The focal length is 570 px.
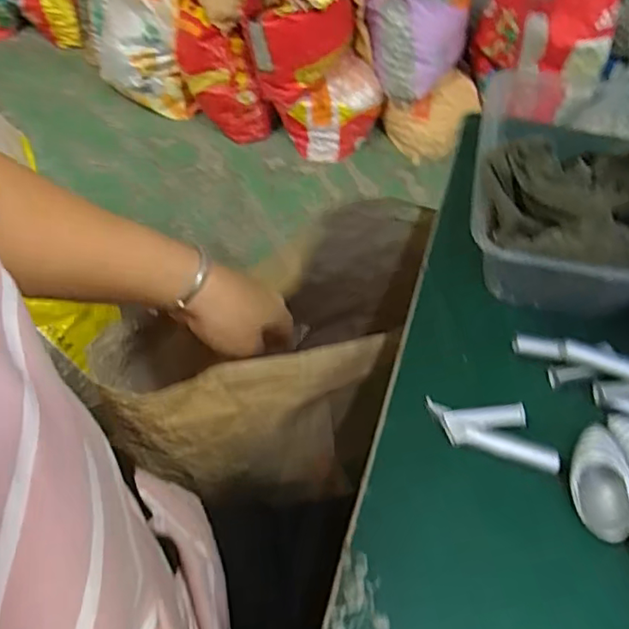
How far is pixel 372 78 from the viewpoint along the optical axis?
1.473 meters

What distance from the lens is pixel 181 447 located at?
443 mm

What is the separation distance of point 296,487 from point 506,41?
115.1 cm

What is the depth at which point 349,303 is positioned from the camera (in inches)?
28.36

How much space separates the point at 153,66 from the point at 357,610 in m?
1.698

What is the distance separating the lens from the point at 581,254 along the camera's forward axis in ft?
0.867

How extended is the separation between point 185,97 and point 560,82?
100.9 cm

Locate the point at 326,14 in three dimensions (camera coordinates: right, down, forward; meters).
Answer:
(0.030, -0.712, 1.334)

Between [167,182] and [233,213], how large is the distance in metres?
0.260

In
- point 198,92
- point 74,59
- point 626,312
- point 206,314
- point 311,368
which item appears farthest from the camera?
point 74,59

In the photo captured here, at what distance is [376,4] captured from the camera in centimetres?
133.2

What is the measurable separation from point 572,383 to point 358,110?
126.0 centimetres

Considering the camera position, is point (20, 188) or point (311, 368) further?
point (311, 368)

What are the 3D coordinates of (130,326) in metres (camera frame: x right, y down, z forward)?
(-0.136, 0.009, 0.424)

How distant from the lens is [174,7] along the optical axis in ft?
5.264

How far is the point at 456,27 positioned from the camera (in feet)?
4.276

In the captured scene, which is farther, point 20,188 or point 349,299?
point 349,299

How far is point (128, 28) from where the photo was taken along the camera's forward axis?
1.700 metres

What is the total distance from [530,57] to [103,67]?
4.307 feet

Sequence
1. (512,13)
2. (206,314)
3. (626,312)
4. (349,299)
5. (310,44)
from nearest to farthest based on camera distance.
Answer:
1. (626,312)
2. (206,314)
3. (349,299)
4. (512,13)
5. (310,44)

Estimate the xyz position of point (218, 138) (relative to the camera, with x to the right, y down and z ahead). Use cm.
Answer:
(-27.3, -50.5, 162.4)

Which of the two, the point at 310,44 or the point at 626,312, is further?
the point at 310,44

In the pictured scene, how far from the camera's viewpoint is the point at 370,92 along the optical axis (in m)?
1.408
